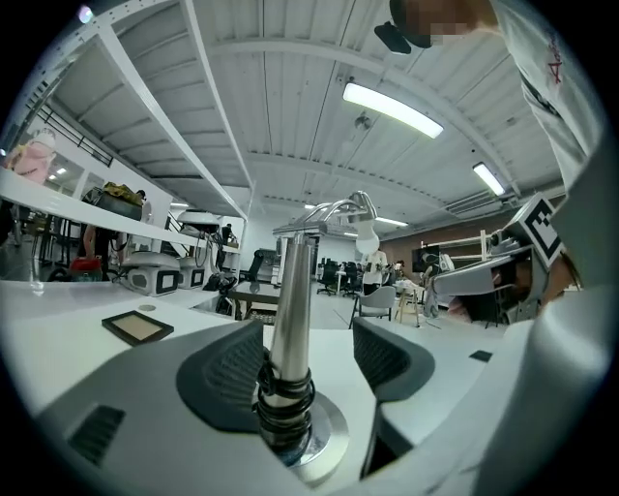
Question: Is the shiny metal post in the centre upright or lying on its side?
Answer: Upright

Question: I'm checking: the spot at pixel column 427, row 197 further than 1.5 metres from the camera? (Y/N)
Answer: Y

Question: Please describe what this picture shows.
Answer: The picture shows a large indoor workspace with white tables, chairs and various equipment, with a shiny metal post that has dark loops around its lower part between two dark-padded gripper jaws.

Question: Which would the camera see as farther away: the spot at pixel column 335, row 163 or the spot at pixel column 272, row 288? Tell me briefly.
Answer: The spot at pixel column 335, row 163 lies farther out.

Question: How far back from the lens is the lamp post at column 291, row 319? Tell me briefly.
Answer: 0.10 metres from the camera.

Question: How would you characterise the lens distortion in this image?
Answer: The image has strong fisheye distortion, with curved lines and dark, rounded corners.

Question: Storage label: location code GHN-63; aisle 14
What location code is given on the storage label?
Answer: The location code given on the label is GHN-63.

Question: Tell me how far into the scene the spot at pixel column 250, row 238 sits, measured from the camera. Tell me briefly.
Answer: Depth: 4.83 metres.

